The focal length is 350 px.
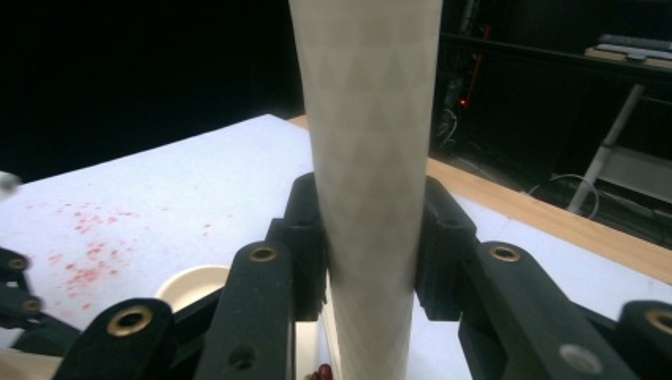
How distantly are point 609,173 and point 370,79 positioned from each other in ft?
5.48

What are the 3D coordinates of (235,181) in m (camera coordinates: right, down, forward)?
(-0.113, -0.010, 0.390)

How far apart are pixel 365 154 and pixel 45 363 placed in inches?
8.38

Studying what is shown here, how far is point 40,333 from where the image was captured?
0.550ft

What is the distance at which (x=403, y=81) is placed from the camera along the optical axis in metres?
0.06

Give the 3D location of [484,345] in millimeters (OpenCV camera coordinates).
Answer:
(29, 31, 68)

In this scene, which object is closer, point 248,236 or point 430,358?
point 430,358

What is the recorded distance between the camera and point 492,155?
1799mm

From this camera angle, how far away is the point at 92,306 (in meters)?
0.24

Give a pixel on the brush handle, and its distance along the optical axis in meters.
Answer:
[368,159], 0.064 meters

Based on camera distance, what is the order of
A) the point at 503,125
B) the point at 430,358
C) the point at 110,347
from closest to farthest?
the point at 110,347, the point at 430,358, the point at 503,125

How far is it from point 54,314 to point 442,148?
1800mm

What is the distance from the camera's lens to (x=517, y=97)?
161.0cm

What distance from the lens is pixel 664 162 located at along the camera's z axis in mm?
1231

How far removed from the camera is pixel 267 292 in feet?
0.20

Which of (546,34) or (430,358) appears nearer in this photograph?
(430,358)

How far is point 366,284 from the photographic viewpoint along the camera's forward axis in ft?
0.27

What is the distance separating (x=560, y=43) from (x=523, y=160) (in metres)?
0.53
